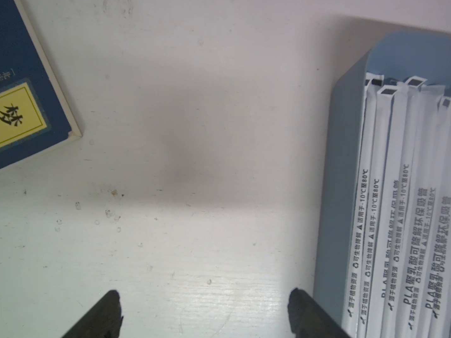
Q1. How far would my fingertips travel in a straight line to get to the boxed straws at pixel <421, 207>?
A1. That's about 0.198 m.

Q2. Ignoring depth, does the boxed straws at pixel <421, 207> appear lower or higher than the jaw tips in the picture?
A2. In the picture, the boxed straws at pixel <421, 207> appears higher than the jaw tips.

